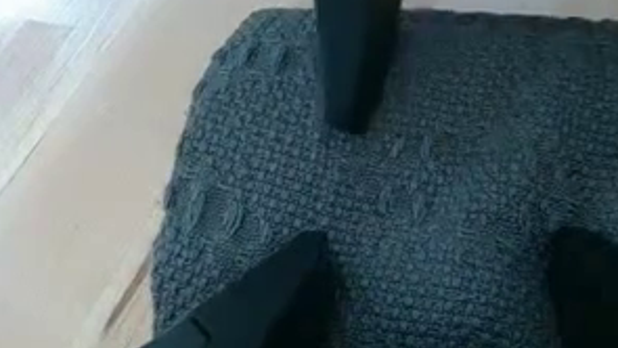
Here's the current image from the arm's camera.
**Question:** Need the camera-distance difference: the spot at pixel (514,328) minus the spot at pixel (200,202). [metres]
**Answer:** -0.025 meters

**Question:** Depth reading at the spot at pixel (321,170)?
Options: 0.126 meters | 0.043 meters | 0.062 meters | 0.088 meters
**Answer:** 0.126 meters

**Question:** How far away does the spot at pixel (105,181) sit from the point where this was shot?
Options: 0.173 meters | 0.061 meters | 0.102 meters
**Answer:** 0.173 meters

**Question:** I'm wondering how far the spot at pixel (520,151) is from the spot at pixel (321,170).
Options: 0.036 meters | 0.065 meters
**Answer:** 0.036 meters

